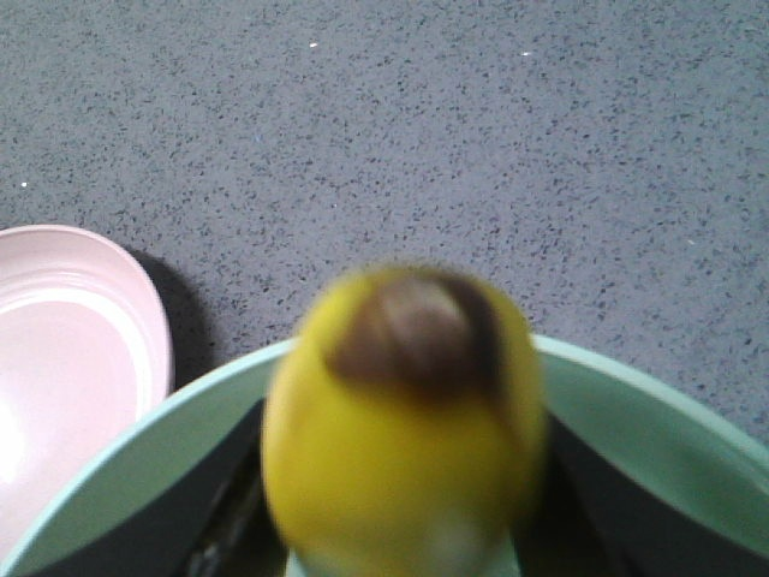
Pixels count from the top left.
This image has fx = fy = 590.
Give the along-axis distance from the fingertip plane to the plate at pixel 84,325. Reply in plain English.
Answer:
Approximately 152 millimetres.
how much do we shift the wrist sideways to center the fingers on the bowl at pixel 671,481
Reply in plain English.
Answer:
Probably 59 millimetres right.
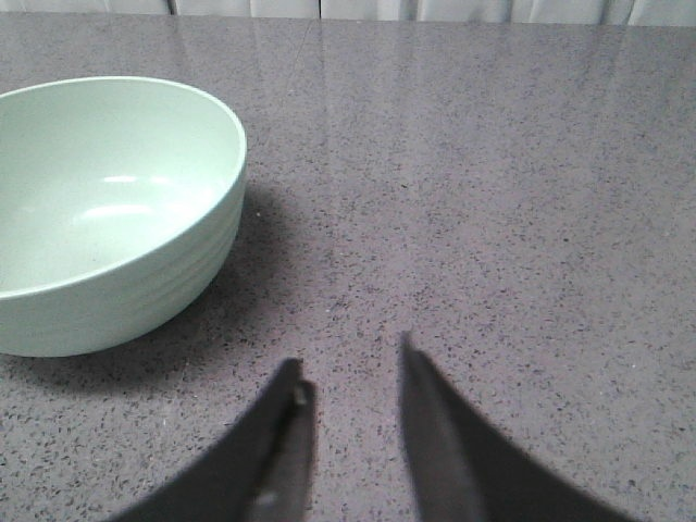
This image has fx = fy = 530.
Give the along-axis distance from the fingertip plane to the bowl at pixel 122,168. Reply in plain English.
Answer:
Approximately 280 millimetres.
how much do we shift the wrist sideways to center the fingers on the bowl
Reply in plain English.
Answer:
Probably 159 millimetres left.
